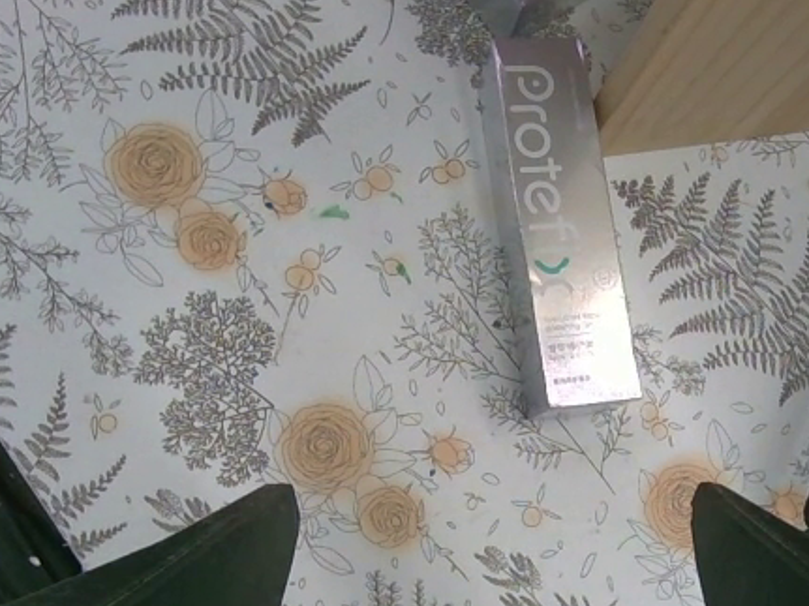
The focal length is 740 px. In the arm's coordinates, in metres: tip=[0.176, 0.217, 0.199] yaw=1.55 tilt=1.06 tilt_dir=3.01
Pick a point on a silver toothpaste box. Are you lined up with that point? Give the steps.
Silver toothpaste box: pixel (541, 126)
Where the gripper would land if it went straight down: (414, 519)
Offset right in the picture ≈ 0.047 m
Offset up in the picture ≈ 0.171 m
Picture right, in the arm's axes = (cos(yaw), sin(yaw)) = (cos(1.55), sin(1.55)) = (0.021, 1.000)
Picture up, in the arm's axes = (-sin(yaw), cos(yaw)) = (-1.000, 0.021)
Move = offset right × picture right + offset up × picture up = 0.047 × (0.021, 1.000) + 0.171 × (-1.000, 0.021) = (-0.170, 0.051) m
Target = tip + move = (0.176, 0.217) + (-0.170, 0.051) = (0.006, 0.268) m
Length of the move = √((-0.170)² + 0.051²) = 0.177 m
Lined up (within 0.02 m)? 0.177 ≥ 0.02, so no
